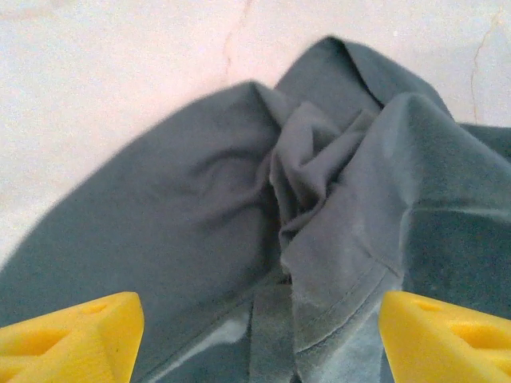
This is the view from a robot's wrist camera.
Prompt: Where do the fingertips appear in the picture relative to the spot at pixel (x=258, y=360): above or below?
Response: Above

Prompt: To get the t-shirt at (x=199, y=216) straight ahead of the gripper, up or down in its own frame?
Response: Down

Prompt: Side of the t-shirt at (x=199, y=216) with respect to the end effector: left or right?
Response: left

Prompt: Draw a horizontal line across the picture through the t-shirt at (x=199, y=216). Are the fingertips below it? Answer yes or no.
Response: Yes

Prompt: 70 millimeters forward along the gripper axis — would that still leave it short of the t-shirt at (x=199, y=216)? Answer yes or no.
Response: Yes

